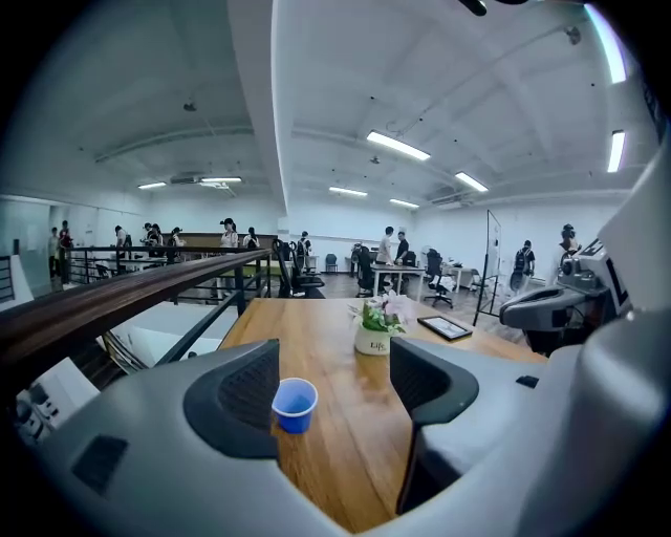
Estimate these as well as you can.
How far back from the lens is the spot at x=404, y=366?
Somewhere near 0.07 m.
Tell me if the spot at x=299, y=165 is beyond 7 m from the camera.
Nope.
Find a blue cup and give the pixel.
x=295, y=403
